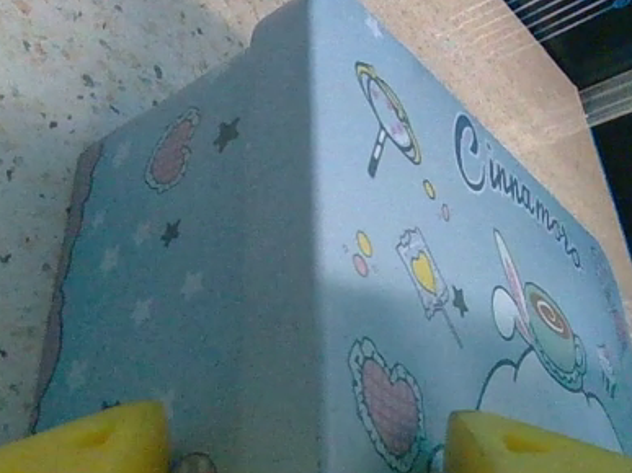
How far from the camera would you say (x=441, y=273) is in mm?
118

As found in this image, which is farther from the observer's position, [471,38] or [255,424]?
[471,38]

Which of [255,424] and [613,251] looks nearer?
[255,424]

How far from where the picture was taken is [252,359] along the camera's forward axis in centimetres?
9.0

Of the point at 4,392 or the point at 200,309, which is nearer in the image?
the point at 200,309

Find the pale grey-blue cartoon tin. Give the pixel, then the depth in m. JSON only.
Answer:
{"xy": [316, 229], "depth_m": 0.090}

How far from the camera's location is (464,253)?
12.9 cm

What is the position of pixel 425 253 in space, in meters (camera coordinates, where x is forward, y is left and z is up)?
(0.115, -0.020, -0.003)

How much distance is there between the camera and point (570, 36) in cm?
70.8

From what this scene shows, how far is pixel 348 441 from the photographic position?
8.1 cm

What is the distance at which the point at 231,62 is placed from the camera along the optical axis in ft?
0.397

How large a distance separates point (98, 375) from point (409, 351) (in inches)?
2.20

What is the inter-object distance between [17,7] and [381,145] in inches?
3.93

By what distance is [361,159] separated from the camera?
10.6 cm

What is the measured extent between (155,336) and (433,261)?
0.051m

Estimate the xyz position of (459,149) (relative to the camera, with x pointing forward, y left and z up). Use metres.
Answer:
(0.145, -0.033, 0.020)

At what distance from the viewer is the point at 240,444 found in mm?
86

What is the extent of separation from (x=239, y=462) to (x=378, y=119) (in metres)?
0.063
